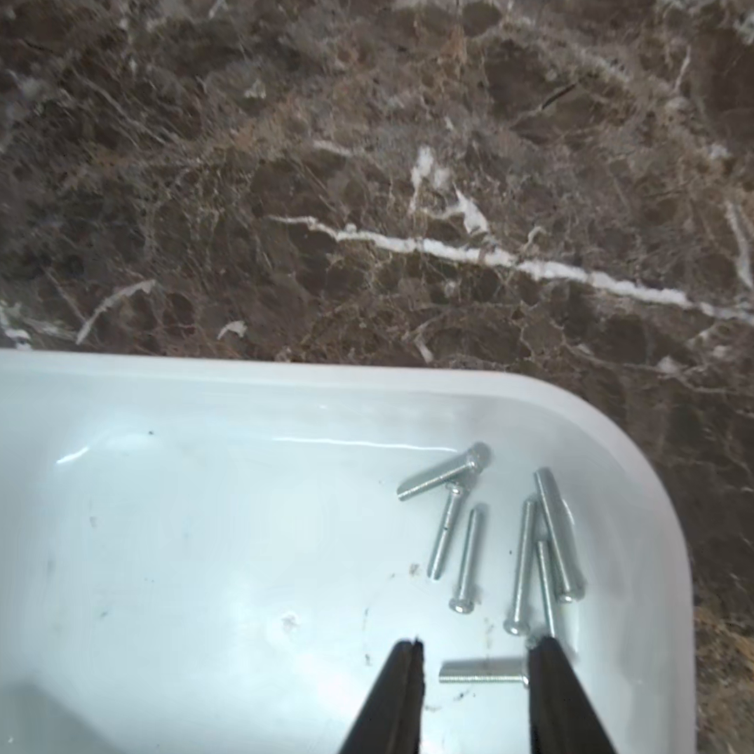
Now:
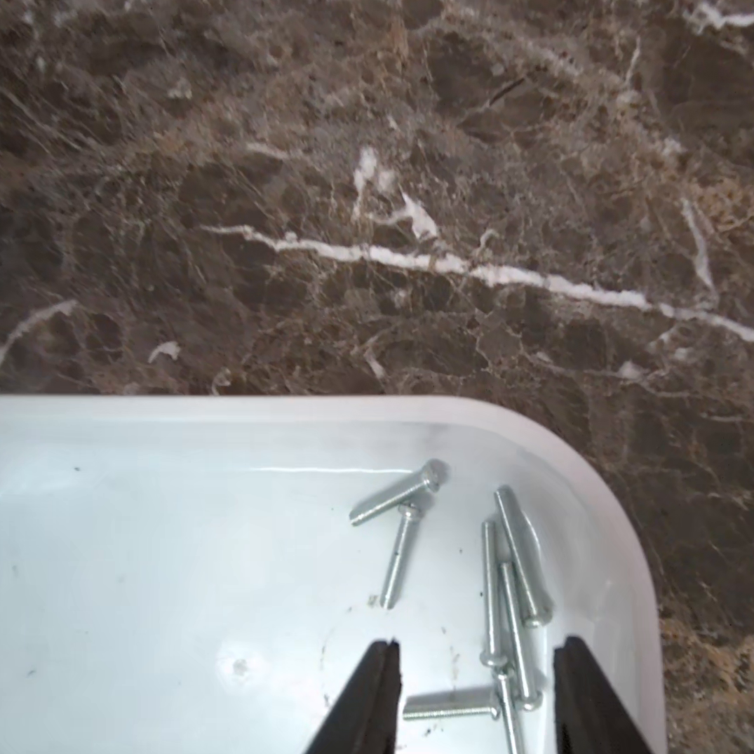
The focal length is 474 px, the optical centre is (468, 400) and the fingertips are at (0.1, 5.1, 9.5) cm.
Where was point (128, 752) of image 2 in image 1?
[185, 694]
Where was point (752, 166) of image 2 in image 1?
out of view
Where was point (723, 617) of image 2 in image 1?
[751, 608]
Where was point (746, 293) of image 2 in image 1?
out of view
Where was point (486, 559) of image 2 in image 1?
[524, 535]
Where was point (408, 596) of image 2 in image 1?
[451, 568]
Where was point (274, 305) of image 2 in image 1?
[333, 291]
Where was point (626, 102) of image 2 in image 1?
[674, 108]
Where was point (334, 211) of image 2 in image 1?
[392, 205]
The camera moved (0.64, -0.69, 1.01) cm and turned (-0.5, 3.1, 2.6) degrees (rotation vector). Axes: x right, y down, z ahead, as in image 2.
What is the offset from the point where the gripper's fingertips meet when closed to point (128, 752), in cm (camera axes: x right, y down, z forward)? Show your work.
Match in image 1: (185, 694)
Lens distortion: small
With the camera's turn undone = (185, 694) rotated by (0.5, -3.1, -2.6) degrees = (165, 712)
Parallax in y = 712 - 752 = -40 px
Pixels from centre = 712 - 400 = 312 px
Depth = (focal length × move down - pixels from centre × move ahead) / parallax = (474 × (-0.69) - 312 × 1.01) / (-40) = (-327.06 - 315.12) / (-40) = -642.18 / (-40) = 16.1 cm
Right of the camera ≈ -11.6 cm
Down from the camera ≈ 11.2 cm
From the fingertips = (right, down, depth) - fingertips = (-11.6, 11.2, 16.1) - (0.1, 5.1, 9.5) = (-11.7, 6.1, 6.6) cm
Between the fingers? no
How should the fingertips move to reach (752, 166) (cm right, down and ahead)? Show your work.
Match in image 1: out of view, so can't triangulate
Depth ≈ 17.9 cm
Right of the camera ≈ 10.8 cm
Down from the camera ≈ -8.3 cm
From the fingertips = (right, down, depth) - fingertips = (10.8, -8.3, 17.9) - (0.1, 5.1, 9.5) = (10.7, -13.4, 8.4) cm
Between the fingers? no
